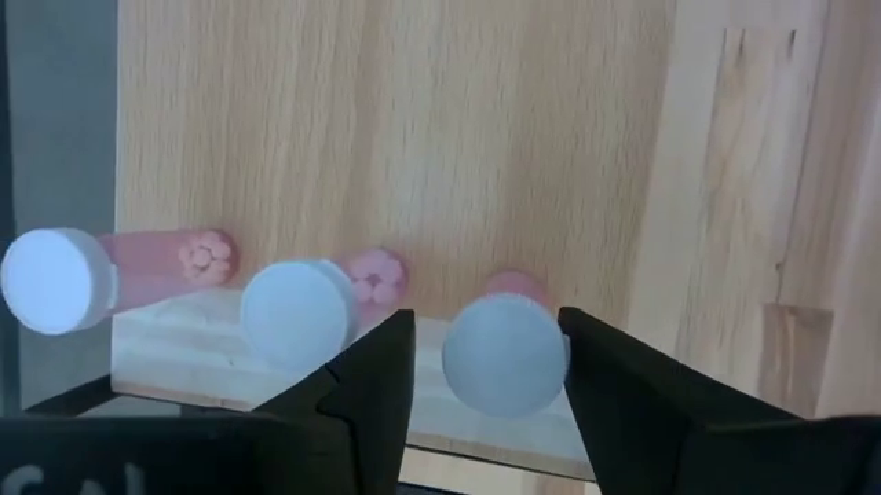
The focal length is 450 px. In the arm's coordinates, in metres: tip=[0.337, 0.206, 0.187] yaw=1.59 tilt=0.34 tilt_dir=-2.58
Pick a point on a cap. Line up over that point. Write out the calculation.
Cap: pixel (298, 316)
Going straight down, the gripper lands at: (486, 329)
Gap right in the picture ~ -0.040 m
Gap up in the picture ~ 0.005 m
Picture right, in the arm's axes = (cos(yaw), sin(yaw)) = (cos(1.59), sin(1.59)) = (-0.019, 1.000)
Picture up, in the arm's axes = (-sin(yaw), cos(yaw)) = (-1.000, -0.019)
Move = gap right * picture right + gap up * picture up = -0.040 * (-0.019, 1.000) + 0.005 * (-1.000, -0.019) = (-0.004, -0.040) m
Target = tip + move = (0.337, 0.206) + (-0.004, -0.040) = (0.333, 0.166) m
Length of the move = sqrt((-0.004)**2 + (-0.040)**2) = 0.040 m
Lined up before moving (within 0.02 m)? 0.040 >= 0.02, so no
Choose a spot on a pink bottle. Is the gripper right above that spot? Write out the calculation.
Pink bottle: pixel (77, 277)
Going straight down, the gripper lands at: (486, 329)
Gap right in the picture ~ -0.098 m
Gap up in the picture ~ 0.013 m
Picture right, in the arm's axes = (cos(yaw), sin(yaw)) = (cos(1.59), sin(1.59)) = (-0.019, 1.000)
Picture up, in the arm's axes = (-sin(yaw), cos(yaw)) = (-1.000, -0.019)
Move = gap right * picture right + gap up * picture up = -0.098 * (-0.019, 1.000) + 0.013 * (-1.000, -0.019) = (-0.011, -0.098) m
Target = tip + move = (0.337, 0.206) + (-0.011, -0.098) = (0.326, 0.108) m
Length of the move = sqrt((-0.011)**2 + (-0.098)**2) = 0.099 m
Lined up (within 0.02 m)? 0.099 >= 0.02, so no
